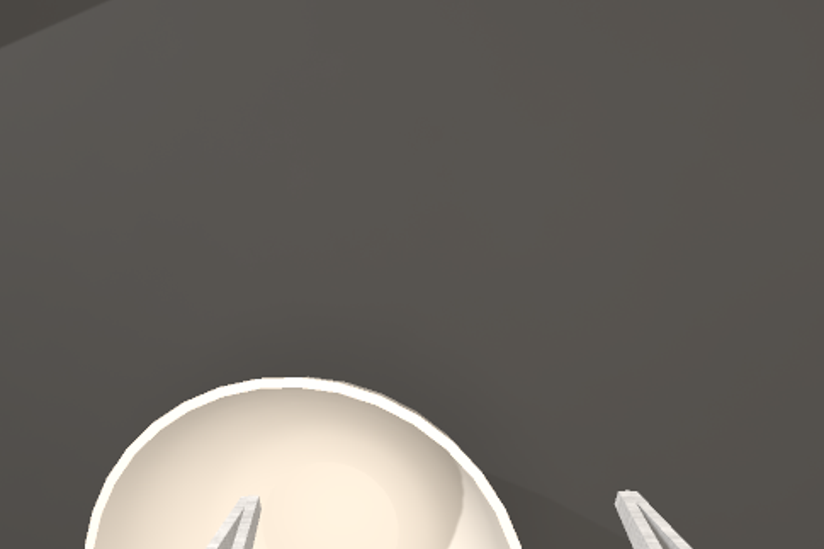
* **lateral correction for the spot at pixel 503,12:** 0.029 m right
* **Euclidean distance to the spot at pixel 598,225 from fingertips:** 0.124 m
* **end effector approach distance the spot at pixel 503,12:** 0.134 m
